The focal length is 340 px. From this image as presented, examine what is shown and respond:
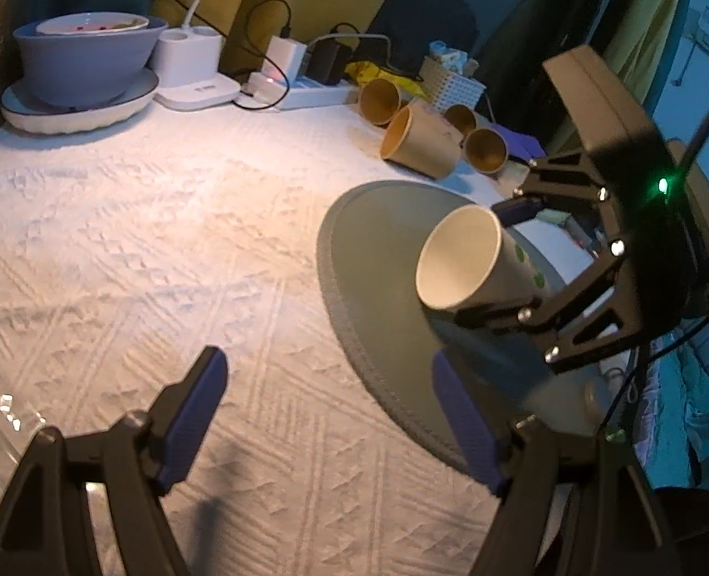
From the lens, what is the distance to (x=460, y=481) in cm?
15.6

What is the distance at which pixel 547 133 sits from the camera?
99.6 cm

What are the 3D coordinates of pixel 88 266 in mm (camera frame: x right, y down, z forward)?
(-142, -9, 140)

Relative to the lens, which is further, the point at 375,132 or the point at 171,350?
the point at 375,132

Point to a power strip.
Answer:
(306,87)

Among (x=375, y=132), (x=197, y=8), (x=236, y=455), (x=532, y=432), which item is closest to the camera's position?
(x=532, y=432)

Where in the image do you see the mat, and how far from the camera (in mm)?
[374, 253], 247 mm

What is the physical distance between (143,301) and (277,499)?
4.49 inches

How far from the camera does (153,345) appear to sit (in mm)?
135

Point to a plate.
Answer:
(78, 120)

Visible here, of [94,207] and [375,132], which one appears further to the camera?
[375,132]

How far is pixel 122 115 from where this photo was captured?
21.4cm

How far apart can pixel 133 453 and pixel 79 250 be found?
0.471 ft

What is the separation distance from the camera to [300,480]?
0.418ft

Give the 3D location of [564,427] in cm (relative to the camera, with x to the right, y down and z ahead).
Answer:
(16.3, 10.9, 20.7)

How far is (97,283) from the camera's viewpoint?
137 mm

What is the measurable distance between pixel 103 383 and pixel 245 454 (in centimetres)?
6.9

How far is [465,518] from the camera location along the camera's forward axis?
14.1 cm

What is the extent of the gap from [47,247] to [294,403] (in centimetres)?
16.4

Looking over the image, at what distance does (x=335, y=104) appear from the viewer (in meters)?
0.447
